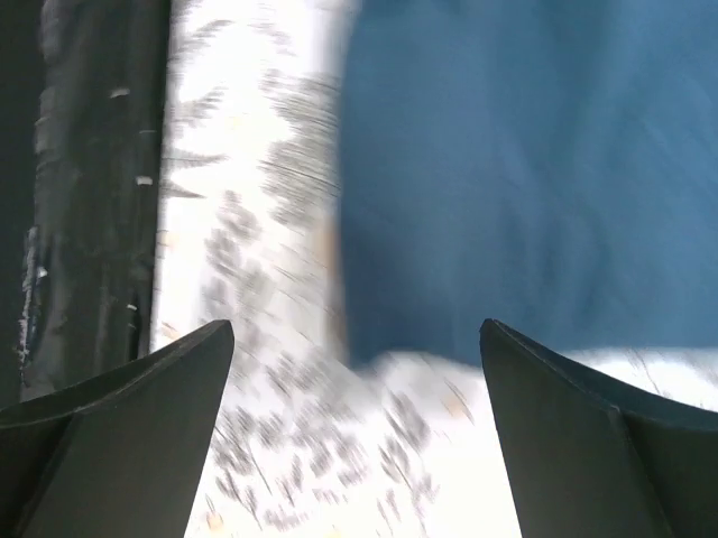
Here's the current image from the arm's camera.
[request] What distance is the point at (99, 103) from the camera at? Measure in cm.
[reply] 24.8cm.
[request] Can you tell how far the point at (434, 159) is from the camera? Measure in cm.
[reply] 22.8cm.
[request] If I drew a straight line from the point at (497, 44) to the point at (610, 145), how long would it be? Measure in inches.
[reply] 3.0in.
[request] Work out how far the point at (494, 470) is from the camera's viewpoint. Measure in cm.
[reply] 22.8cm.
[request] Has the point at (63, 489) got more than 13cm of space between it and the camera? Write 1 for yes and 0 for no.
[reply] 0
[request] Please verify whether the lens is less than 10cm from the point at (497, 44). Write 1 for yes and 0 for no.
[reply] 0
